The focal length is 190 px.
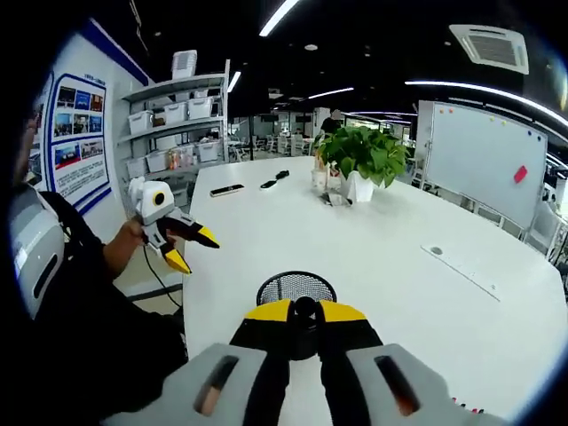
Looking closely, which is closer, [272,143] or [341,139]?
[341,139]

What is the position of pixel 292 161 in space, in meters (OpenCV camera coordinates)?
(-0.052, -0.500, 1.638)

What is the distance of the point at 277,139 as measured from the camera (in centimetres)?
586.0

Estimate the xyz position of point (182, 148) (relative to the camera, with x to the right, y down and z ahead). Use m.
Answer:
(-1.399, -0.820, 1.834)

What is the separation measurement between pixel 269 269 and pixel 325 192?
0.495 metres

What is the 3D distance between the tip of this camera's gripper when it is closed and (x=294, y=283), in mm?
109

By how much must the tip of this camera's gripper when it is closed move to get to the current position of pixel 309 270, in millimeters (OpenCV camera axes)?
(11, 55, 246)

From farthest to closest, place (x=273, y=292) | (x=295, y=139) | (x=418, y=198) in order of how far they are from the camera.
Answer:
(x=295, y=139) > (x=418, y=198) > (x=273, y=292)

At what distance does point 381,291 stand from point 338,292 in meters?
0.084

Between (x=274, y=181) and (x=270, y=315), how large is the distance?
90.1 cm

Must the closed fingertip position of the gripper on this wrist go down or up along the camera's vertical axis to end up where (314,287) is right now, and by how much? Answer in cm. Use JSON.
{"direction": "down", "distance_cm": 3.4}

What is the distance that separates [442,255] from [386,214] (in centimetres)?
27.1

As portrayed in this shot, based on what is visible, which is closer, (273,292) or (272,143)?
(273,292)

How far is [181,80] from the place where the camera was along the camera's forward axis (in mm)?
1439

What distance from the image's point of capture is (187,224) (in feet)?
0.994

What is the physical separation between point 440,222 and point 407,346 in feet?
1.854

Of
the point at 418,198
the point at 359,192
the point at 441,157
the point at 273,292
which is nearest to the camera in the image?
the point at 273,292

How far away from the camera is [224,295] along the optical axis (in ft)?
0.990

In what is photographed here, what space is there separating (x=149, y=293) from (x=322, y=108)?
640.0 cm

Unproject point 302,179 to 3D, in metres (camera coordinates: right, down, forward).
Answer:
(0.022, -0.204, 1.026)

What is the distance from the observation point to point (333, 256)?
0.416 metres

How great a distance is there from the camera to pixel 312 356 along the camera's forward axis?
0.664 ft

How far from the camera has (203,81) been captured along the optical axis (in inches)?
66.04

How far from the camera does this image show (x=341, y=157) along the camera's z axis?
2.162 ft

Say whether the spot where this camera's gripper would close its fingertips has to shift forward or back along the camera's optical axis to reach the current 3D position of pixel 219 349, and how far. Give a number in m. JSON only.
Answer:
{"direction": "back", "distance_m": 0.077}

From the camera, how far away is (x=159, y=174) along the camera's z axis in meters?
1.755

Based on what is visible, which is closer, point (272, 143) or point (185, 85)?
point (185, 85)
